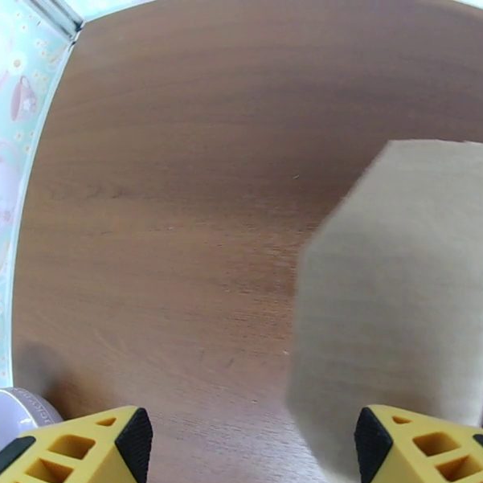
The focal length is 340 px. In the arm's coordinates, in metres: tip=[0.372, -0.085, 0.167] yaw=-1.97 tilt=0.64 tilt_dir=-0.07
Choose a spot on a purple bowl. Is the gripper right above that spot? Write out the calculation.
Purple bowl: pixel (17, 411)
Where the gripper would land: (307, 343)
Offset right in the picture ≈ -0.292 m
Offset up in the picture ≈ -0.102 m
Picture right, in the arm's axes = (cos(yaw), sin(yaw)) = (cos(-1.97), sin(-1.97)) = (-0.389, -0.921)
Picture up, in the arm's axes = (-sin(yaw), cos(yaw)) = (0.921, -0.389)
Move = offset right * picture right + offset up * picture up = -0.292 * (-0.389, -0.921) + (-0.102) * (0.921, -0.389) = (0.020, 0.309) m
Goal = tip + move = (0.372, -0.085) + (0.020, 0.309) = (0.392, 0.224) m
Distance to move = sqrt(0.020^2 + 0.309^2) = 0.310 m
Lined up (within 0.02 m)? 0.310 >= 0.02, so no
